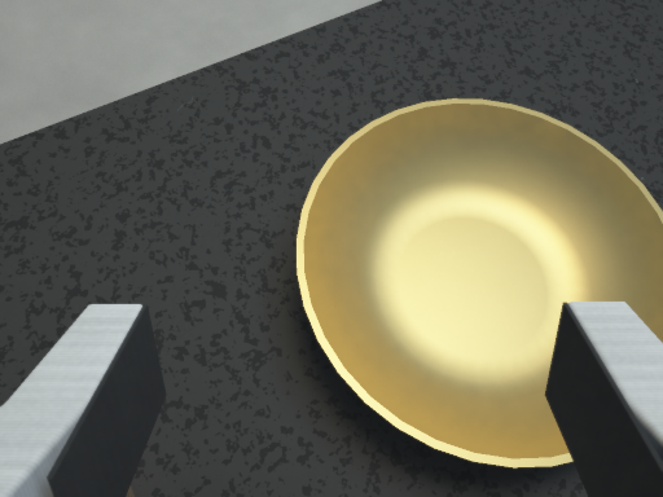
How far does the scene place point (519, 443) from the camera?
0.219 m

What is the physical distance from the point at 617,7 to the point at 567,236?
0.600ft

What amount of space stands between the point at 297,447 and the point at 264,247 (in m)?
0.092

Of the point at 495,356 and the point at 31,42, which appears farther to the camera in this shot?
the point at 31,42

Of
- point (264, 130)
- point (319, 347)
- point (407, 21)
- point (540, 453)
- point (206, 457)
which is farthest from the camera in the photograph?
point (407, 21)

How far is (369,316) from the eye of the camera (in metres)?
0.255

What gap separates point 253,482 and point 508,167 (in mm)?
188

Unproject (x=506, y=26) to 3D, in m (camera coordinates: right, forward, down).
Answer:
(0.107, 0.351, -0.135)

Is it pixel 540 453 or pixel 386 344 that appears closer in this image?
pixel 540 453

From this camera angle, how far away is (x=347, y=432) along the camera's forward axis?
9.47 inches

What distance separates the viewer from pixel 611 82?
1.110 ft

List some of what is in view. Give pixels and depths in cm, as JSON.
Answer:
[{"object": "bowl", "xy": [470, 267], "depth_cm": 27.4}]

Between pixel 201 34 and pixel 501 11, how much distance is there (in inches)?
7.20

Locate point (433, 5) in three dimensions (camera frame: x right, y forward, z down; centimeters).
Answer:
(6.2, 35.4, -14.9)

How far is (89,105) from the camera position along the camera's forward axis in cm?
30.5

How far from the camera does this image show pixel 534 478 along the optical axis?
0.783 ft

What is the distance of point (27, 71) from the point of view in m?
0.312

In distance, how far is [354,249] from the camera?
0.265 m
